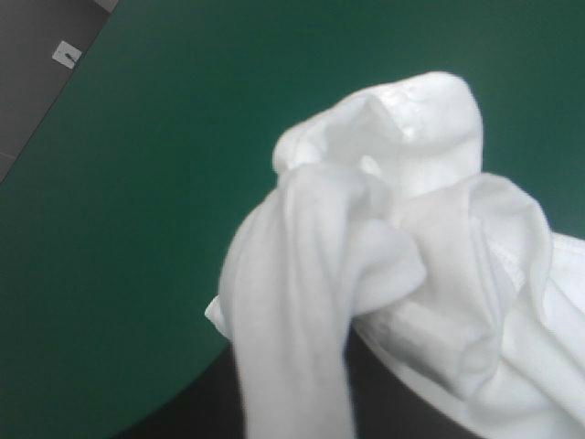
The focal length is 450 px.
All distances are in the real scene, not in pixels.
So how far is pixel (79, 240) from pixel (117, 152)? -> about 8.3 cm
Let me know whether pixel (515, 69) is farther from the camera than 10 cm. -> yes
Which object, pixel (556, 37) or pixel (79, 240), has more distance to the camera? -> pixel (79, 240)
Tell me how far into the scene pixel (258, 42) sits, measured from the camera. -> about 35.0 cm
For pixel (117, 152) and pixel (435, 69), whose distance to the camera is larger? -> pixel (117, 152)
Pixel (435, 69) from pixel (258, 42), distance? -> about 14.7 cm
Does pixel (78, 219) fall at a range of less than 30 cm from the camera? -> no
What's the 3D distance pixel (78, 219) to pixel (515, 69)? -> about 35.4 cm
